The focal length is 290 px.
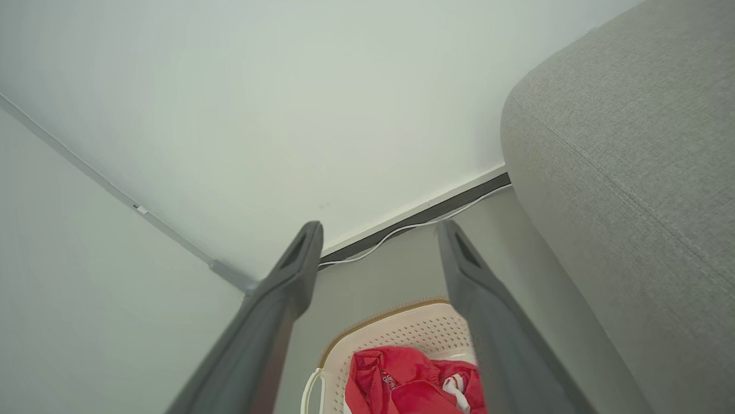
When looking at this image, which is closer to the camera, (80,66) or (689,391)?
(689,391)

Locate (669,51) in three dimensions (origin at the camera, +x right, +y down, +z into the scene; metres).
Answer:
(0.288, -0.148, 0.259)

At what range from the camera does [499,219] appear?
2.157 feet

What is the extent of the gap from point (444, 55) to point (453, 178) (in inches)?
11.21

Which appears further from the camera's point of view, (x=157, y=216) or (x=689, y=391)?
(x=157, y=216)

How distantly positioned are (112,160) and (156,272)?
0.946 ft

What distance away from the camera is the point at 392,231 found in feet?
2.663

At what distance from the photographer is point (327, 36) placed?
1.738ft

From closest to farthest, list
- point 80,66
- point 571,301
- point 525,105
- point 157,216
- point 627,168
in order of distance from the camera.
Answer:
1. point 627,168
2. point 525,105
3. point 571,301
4. point 80,66
5. point 157,216

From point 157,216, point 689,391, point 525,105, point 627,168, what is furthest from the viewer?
point 157,216

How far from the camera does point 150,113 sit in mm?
616

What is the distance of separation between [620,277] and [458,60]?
0.469 meters

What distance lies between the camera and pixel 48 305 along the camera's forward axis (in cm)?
51.6

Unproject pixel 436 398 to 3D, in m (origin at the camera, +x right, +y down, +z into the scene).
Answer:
(0.094, 0.261, 0.393)

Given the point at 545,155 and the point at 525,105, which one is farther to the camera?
the point at 525,105

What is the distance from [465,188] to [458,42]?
327 millimetres

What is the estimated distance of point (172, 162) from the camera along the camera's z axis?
69.0 centimetres

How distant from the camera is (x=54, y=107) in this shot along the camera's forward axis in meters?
0.592

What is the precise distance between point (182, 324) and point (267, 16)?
0.714 m

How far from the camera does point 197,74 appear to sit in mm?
569

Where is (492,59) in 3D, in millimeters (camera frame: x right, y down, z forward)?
(241, -285, 555)

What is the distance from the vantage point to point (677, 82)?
0.766ft

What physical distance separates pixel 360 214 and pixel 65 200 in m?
0.664
